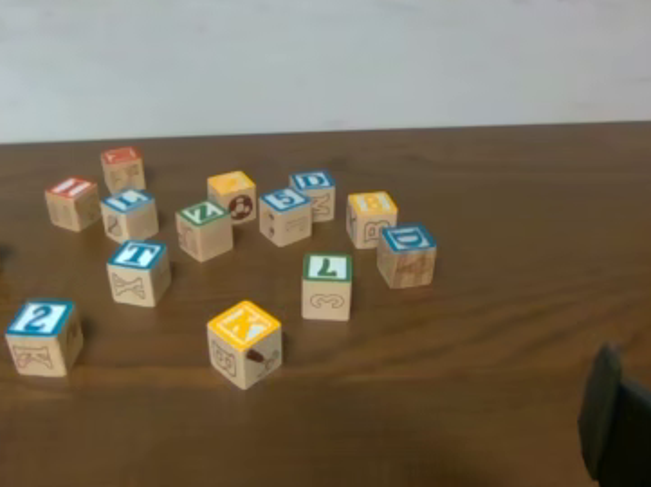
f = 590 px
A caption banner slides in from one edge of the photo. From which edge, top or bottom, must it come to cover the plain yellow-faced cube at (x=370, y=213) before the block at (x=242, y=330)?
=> top
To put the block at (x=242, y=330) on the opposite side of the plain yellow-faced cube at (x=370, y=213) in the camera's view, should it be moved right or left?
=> right
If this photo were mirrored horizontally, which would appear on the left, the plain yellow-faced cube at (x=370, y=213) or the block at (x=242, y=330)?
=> the plain yellow-faced cube
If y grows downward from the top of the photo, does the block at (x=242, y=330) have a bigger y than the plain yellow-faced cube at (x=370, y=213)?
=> yes
